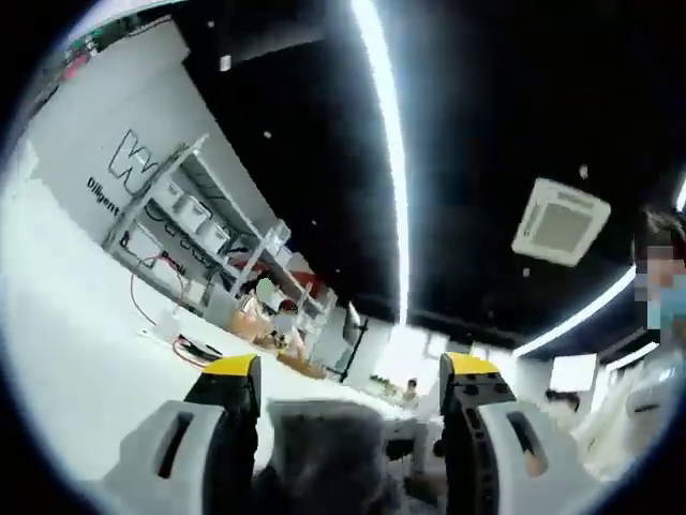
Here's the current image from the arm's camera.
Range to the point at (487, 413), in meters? About 0.061 m from the camera.
